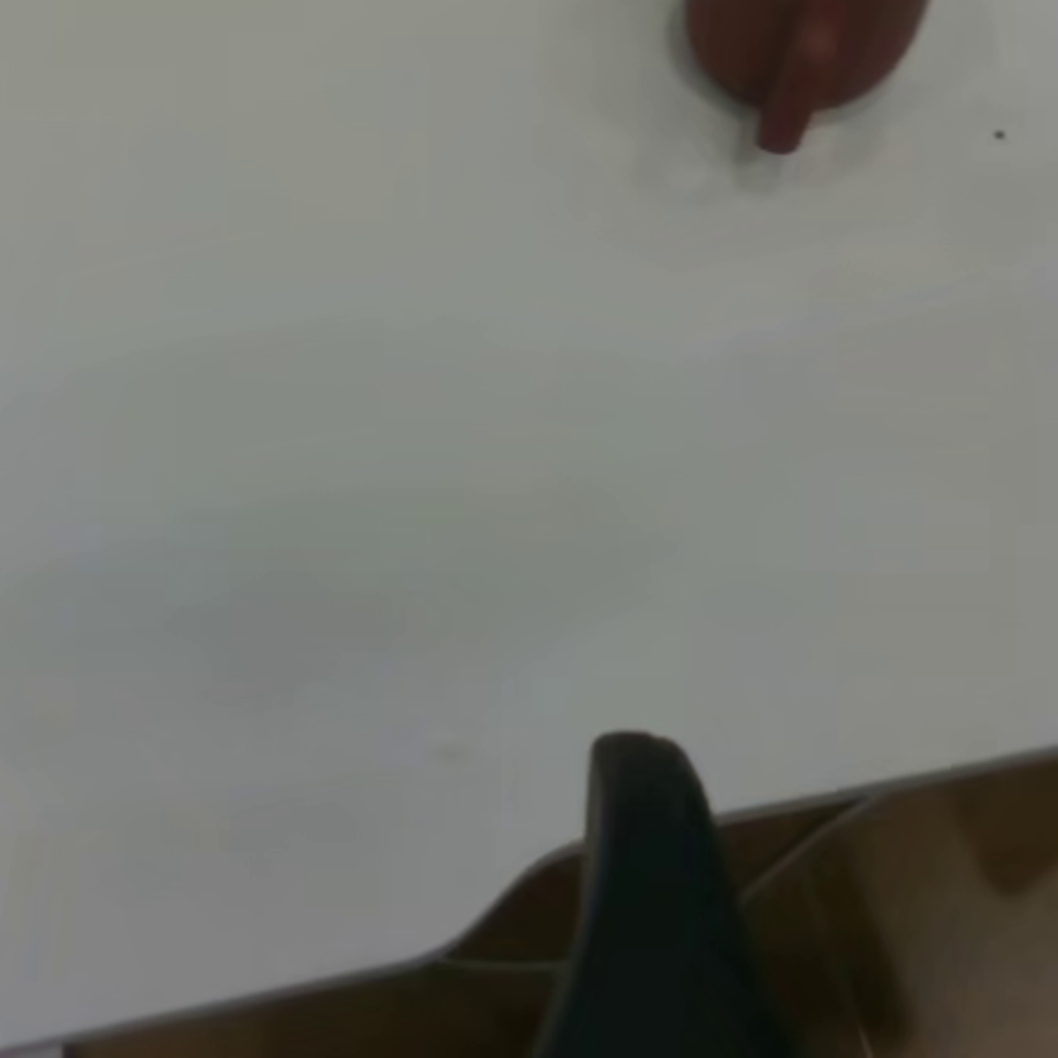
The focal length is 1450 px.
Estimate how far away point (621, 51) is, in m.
0.59
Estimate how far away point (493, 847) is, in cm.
45.4
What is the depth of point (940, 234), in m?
0.56
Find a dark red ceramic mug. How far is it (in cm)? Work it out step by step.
Pixel: (804, 5)
Edges: (690, 34), (914, 34)
Span in the image = 914 − 690 = 224 px
Actual span ≈ 8.3 cm
Depth = focal length × actual span ÷ span in the image = 1450 × 8.3 ÷ 224 = 53.7 cm
